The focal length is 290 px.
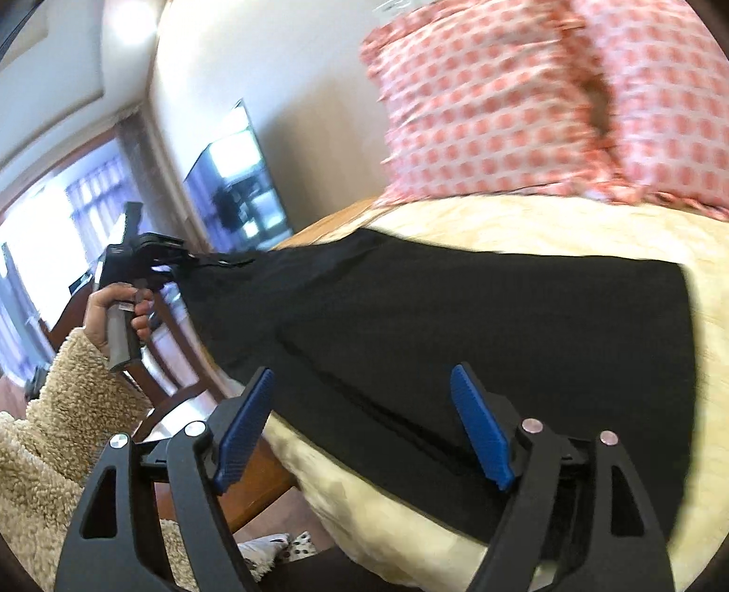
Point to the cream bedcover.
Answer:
(647,232)

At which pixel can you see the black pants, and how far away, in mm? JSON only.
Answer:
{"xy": [482, 326], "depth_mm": 182}

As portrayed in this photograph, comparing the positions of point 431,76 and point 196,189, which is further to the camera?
point 196,189

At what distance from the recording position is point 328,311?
0.865 feet

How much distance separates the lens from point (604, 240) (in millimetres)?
215

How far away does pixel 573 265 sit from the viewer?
0.619ft

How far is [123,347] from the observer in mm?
222

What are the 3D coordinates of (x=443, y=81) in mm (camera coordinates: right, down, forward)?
(147, -397, 416)

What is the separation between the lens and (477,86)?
0.376 meters

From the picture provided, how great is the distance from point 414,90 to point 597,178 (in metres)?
0.383

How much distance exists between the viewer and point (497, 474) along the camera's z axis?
0.063 metres

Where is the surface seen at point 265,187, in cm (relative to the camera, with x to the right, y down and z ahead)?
(-35.8, -39.2, 95.8)

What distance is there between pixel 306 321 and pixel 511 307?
174 millimetres

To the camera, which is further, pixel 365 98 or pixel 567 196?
pixel 365 98

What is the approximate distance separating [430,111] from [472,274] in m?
0.406

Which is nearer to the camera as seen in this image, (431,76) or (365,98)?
(431,76)

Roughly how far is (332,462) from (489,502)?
85 millimetres

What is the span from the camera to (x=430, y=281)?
24.3 cm

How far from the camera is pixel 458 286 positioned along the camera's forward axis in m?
0.225
